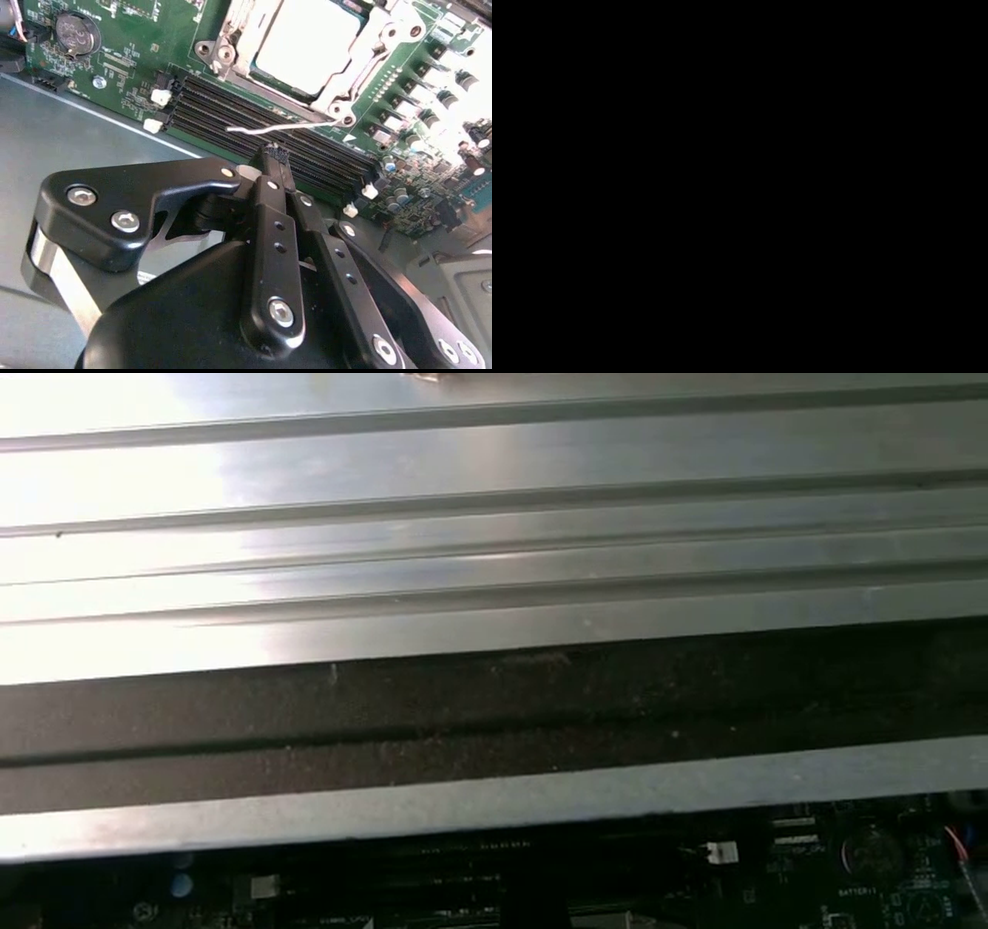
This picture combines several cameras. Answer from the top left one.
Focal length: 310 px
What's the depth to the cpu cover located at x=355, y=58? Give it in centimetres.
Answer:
~15.5 cm
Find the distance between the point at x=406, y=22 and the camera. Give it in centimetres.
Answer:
~14.7 cm
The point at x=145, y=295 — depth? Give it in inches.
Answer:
~2.4 in
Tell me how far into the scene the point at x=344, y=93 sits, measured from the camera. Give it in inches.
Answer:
~6.8 in
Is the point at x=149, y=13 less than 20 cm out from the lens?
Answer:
Yes
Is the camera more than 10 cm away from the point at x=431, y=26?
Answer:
Yes
